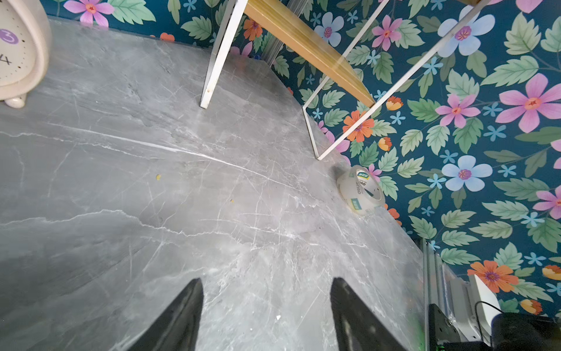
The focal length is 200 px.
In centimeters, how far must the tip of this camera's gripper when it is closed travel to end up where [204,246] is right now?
14.8

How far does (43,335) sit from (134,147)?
0.171 m

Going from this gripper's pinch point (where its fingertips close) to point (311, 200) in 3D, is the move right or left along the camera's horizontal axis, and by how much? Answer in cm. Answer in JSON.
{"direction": "right", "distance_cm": 8.2}

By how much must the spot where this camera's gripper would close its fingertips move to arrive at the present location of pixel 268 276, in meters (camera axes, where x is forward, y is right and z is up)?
(0.150, -0.001, -0.064)

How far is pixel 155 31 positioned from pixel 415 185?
2.396ft

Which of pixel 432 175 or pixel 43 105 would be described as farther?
pixel 432 175

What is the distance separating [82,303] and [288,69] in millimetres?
710

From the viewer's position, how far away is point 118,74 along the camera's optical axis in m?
0.284

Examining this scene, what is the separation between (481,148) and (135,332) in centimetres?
69.2

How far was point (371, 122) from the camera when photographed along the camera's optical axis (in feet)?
1.877

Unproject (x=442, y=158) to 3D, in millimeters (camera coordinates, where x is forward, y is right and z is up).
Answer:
(500, 444, 47)

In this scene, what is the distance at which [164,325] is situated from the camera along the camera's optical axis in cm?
6.0

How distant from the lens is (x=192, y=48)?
432 mm

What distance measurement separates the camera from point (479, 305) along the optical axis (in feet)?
1.338

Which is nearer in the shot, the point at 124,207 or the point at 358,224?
the point at 124,207

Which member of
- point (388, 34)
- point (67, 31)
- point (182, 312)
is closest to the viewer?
point (182, 312)

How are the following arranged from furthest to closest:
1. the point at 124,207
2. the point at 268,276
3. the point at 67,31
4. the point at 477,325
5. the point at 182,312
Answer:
the point at 477,325 > the point at 67,31 > the point at 268,276 > the point at 124,207 > the point at 182,312

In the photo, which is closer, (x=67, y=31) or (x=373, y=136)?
(x=67, y=31)

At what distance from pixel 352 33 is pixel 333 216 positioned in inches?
18.64

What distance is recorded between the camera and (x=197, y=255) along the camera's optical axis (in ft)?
0.696

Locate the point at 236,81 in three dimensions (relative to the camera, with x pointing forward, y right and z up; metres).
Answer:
(0.465, -0.078, 0.214)

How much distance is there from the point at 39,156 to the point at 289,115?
0.453 metres

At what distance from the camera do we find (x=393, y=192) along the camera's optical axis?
59.2 centimetres

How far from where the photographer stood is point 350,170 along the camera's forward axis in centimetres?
45.8

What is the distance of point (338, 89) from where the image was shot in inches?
23.61

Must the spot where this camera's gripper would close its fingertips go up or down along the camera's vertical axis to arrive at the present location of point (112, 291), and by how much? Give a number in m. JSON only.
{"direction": "down", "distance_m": 0.036}

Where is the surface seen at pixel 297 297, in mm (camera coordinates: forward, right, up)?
(251, 36, -143)
